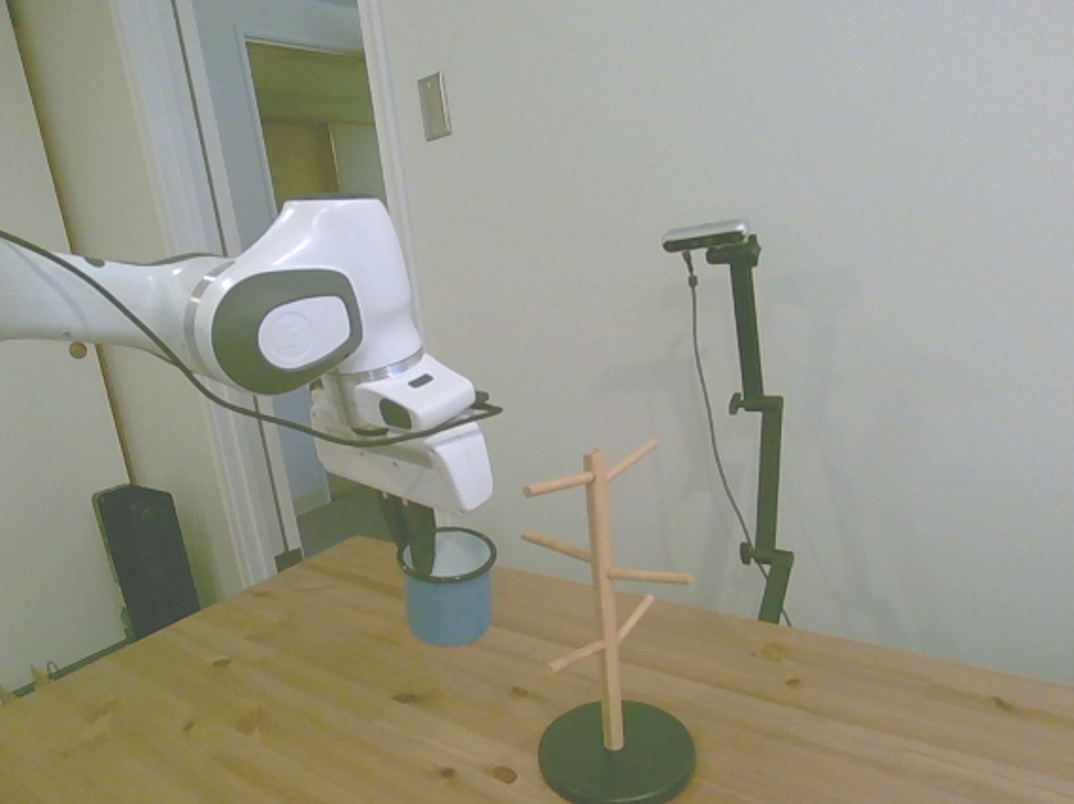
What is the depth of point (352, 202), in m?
0.540
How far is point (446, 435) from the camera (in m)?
0.576
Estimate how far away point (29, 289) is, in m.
0.502
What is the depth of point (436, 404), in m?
0.567
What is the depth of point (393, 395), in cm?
57.5
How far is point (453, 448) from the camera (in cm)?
57.6
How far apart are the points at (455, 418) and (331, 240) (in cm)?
16.2
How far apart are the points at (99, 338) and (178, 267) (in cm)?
8.0
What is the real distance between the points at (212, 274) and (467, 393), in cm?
20.5
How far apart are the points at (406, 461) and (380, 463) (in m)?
0.039
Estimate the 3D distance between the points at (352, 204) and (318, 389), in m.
0.206
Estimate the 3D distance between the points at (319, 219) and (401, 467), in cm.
20.8
